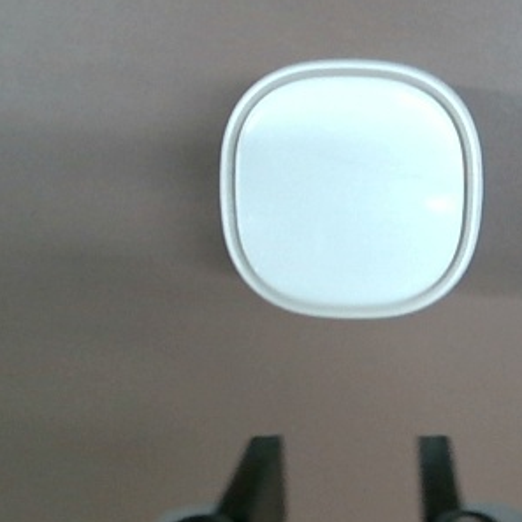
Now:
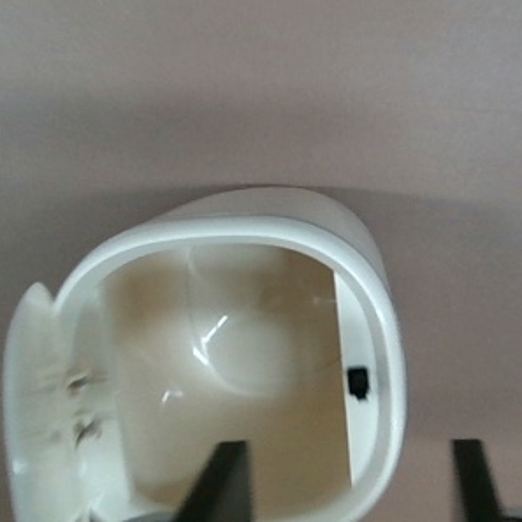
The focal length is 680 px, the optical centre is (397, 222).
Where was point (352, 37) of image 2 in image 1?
out of view
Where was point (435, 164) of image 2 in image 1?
[501, 59]
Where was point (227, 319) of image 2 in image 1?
hidden
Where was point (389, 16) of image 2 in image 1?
out of view
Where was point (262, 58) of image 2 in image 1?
out of view
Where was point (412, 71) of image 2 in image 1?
out of view
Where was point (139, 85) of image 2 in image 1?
out of view
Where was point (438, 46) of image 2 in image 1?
out of view
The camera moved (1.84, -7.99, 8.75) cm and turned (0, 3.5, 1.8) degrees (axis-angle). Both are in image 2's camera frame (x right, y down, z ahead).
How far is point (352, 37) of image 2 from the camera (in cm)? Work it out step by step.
Same point in image 1: out of view, so can't triangulate
Estimated depth ≈ 35.8 cm
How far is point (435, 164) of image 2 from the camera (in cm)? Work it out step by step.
Same point in image 1: (501, 59)
Lens distortion: small
Corrected for the turn = (501, 59) rotated by (0, -3.5, -1.8) degrees = (454, 58)
Disparity in y = 58 - 164 = -106 px
Pixels from centre = 58 - 222 = -164 px
Depth = (focal length × move down - pixels from centre × move ahead) / disparity = (680 × (-7.99) - (-164) × 8.75) / (-106) = (-5433.2 - (-1435)) / (-106) = -3998.2 / (-106) = 37.7 cm
